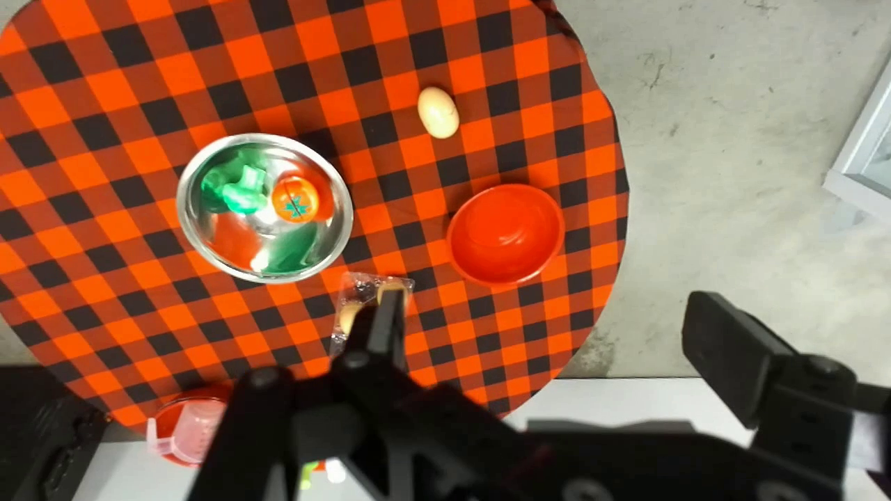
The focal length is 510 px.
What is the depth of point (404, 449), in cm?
9.5
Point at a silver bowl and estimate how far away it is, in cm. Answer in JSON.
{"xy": [271, 236], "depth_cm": 67.2}
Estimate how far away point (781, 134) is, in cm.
145.6
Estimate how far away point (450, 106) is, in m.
0.60
